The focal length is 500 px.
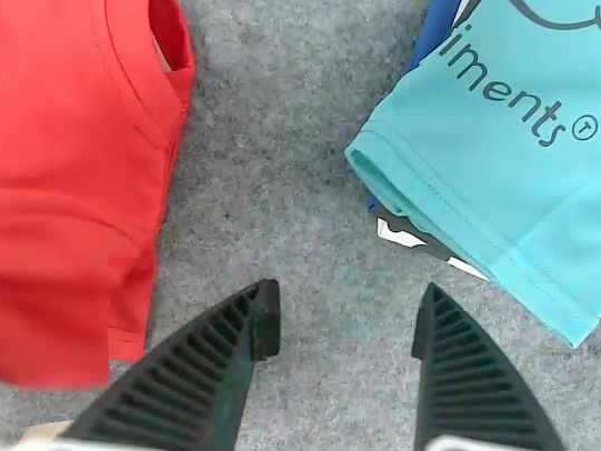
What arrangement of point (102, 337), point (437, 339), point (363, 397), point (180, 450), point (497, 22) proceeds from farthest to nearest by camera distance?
1. point (363, 397)
2. point (102, 337)
3. point (497, 22)
4. point (437, 339)
5. point (180, 450)

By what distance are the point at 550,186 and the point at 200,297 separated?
181 millimetres

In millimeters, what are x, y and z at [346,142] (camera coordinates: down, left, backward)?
(-45, -25, -268)

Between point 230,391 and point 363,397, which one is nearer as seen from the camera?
point 230,391

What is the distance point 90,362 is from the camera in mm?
240

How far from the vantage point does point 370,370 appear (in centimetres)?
28.9

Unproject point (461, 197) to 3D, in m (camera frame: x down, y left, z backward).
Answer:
(-0.013, -0.071, -0.219)

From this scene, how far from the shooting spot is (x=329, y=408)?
0.288 meters

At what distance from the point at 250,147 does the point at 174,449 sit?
196mm

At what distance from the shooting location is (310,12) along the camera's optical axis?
25.5 centimetres

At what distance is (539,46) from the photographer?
0.716 ft

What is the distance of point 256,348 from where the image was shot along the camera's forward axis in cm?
12.2

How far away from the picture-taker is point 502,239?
8.61 inches

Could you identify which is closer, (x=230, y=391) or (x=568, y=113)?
(x=230, y=391)

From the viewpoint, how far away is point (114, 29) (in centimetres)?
21.5

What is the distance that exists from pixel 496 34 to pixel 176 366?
0.642ft

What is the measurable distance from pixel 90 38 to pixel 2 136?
0.192 feet

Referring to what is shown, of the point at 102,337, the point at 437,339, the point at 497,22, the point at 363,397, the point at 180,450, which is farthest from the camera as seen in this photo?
the point at 363,397

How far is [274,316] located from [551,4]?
7.44 inches

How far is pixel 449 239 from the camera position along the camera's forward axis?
0.732 feet

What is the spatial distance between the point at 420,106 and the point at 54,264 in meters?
0.177

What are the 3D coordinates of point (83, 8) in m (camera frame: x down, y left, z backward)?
(-0.094, 0.094, -0.219)

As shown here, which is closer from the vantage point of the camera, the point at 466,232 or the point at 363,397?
the point at 466,232
